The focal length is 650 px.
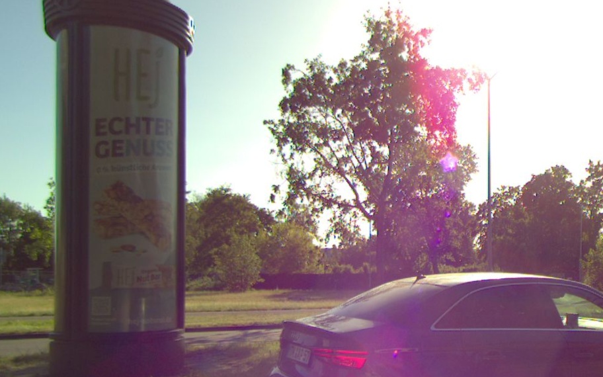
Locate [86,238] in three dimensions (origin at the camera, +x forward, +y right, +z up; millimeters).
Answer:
(8036, -2401, -575)

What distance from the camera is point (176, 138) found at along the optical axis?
29.0 feet

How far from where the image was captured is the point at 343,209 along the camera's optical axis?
26.3 m

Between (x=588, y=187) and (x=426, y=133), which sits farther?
(x=588, y=187)

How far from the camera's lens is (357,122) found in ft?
85.3

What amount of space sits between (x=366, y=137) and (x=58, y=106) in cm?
1883

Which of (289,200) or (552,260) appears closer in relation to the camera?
(289,200)

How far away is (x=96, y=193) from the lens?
8.05m

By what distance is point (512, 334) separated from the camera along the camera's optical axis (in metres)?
4.64

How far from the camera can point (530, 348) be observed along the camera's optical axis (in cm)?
457

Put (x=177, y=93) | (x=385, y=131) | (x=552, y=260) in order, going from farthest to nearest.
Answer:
(x=552, y=260) → (x=385, y=131) → (x=177, y=93)

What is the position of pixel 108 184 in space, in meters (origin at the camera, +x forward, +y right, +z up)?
(8.17, -2.18, 0.01)

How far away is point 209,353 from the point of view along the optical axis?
13.2ft

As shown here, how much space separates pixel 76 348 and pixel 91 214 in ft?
4.80

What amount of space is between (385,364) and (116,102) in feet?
17.2

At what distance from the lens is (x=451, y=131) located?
79.7 ft

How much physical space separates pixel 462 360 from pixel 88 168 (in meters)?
5.32

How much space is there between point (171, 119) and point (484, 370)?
18.3 feet

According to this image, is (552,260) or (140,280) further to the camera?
(552,260)

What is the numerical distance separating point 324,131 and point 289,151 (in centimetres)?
163

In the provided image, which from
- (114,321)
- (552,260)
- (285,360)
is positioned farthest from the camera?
(552,260)

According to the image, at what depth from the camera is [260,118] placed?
24.1 meters

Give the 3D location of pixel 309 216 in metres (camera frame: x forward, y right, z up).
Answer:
(26.87, 0.39, -1.10)
